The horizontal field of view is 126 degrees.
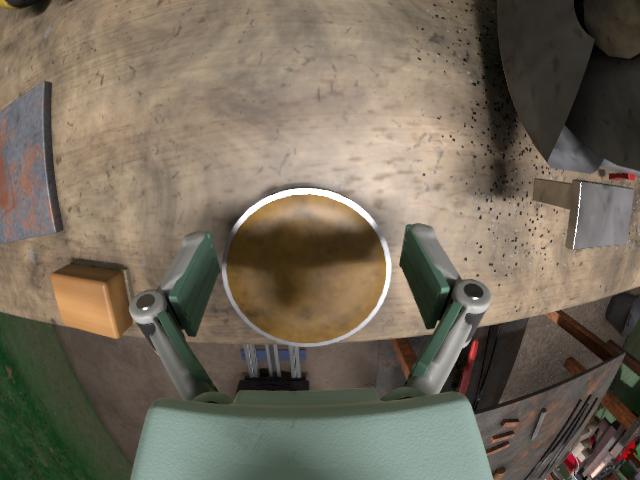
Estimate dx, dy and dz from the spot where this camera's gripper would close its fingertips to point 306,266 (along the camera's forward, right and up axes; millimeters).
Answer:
(45, -3, -12)

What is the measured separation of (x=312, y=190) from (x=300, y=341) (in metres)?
0.104

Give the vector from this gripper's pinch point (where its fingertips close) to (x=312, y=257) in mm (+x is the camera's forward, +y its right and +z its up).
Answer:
(44, 1, -6)

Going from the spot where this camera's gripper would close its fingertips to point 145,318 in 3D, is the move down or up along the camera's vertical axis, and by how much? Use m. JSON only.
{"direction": "down", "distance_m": 0.022}

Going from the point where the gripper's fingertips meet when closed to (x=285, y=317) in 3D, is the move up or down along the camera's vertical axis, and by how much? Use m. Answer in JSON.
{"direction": "down", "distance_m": 0.047}

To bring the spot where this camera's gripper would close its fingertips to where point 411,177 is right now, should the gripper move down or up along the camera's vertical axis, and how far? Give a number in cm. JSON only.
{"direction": "up", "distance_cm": 4.8}

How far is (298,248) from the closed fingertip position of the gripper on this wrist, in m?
0.043

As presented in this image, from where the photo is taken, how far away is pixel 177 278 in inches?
4.01

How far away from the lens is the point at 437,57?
0.550 ft

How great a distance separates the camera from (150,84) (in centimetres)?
16.7

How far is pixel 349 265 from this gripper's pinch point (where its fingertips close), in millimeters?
52

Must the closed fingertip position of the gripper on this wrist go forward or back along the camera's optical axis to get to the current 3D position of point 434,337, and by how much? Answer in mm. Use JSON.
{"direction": "back", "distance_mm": 57}

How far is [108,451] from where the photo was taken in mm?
1364

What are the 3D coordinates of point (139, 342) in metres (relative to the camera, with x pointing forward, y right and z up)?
(1.227, -0.923, -0.524)

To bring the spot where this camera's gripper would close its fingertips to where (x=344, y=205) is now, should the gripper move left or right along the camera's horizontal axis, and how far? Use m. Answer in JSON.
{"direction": "right", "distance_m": 0.020}

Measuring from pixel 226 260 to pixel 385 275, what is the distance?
0.337 feet

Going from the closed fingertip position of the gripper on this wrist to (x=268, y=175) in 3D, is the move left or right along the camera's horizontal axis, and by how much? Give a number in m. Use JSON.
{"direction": "left", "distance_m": 0.029}

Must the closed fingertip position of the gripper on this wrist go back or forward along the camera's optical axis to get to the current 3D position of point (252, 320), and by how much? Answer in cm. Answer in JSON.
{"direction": "forward", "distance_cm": 5.4}

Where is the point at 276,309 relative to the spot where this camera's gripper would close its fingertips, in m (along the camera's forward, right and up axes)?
(0.052, -0.023, -0.041)

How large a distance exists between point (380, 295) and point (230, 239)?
0.340 feet
